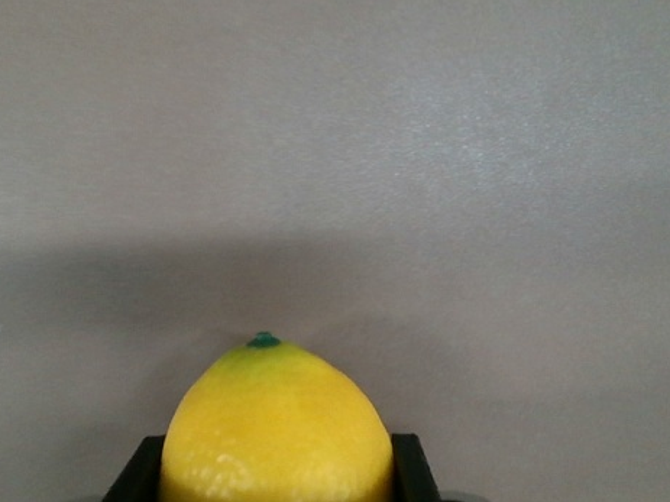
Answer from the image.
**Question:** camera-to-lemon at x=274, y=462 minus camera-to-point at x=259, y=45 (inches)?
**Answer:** -2.2

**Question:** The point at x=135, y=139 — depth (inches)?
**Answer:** 6.7

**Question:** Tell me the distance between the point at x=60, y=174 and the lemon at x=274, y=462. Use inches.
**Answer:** 4.5

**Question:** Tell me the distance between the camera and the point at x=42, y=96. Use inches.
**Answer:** 6.7

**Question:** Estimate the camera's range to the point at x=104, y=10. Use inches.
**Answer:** 6.6

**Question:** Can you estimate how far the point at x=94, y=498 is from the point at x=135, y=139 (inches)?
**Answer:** 4.6

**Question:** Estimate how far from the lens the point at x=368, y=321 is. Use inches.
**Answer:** 7.0

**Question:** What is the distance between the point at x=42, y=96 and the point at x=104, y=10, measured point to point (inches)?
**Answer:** 1.3

